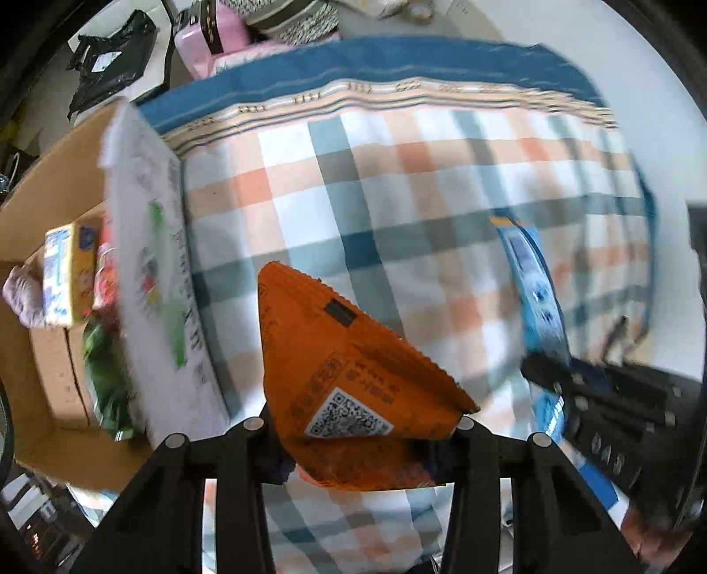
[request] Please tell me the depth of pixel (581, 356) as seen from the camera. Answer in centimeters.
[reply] around 21.8 centimeters
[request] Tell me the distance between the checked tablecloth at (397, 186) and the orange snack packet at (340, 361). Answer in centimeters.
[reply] around 14.6 centimeters
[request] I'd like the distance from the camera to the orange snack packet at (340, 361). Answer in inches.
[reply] around 2.8 inches
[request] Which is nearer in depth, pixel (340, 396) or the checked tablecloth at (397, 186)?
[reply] pixel (340, 396)
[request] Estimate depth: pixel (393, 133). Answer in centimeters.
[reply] around 17.4 centimeters
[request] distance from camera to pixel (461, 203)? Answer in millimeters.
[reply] around 182 millimeters
